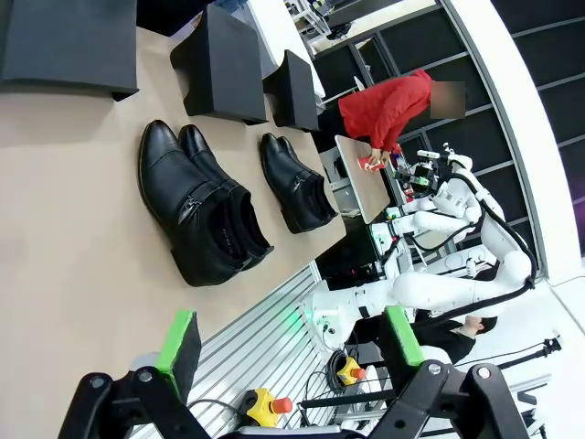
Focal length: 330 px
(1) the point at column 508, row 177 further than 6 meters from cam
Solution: No.
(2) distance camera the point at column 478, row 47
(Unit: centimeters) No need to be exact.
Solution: 381 centimeters.
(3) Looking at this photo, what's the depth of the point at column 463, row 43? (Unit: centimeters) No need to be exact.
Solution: 401 centimeters.
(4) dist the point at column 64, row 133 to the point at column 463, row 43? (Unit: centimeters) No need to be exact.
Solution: 535 centimeters.
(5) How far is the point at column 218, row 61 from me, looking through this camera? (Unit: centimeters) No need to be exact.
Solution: 59 centimeters.
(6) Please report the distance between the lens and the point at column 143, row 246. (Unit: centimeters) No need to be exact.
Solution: 43 centimeters.
